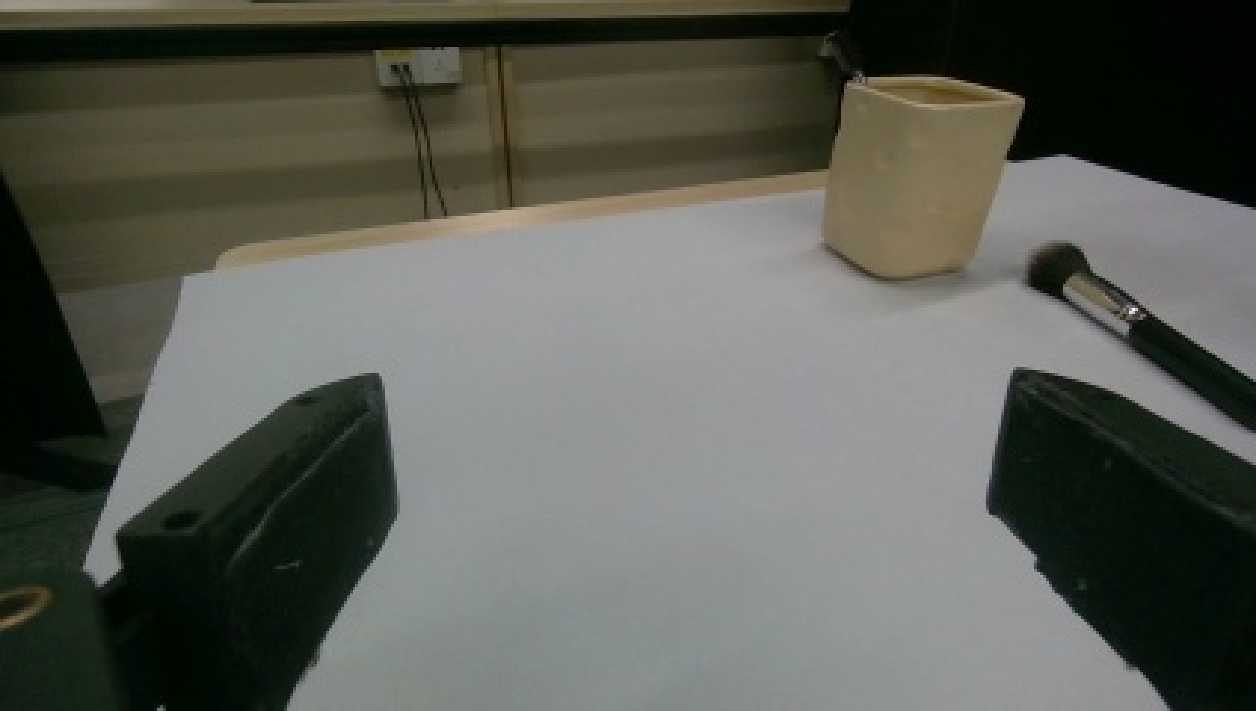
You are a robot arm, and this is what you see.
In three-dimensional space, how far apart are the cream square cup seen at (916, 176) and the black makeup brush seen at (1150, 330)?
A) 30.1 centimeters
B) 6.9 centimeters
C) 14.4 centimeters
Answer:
C
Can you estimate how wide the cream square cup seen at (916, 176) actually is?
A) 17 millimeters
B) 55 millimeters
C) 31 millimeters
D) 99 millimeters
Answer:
D
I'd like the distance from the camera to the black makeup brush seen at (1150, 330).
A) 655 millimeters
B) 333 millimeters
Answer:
B
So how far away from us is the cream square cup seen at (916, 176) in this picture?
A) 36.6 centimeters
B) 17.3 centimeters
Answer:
A
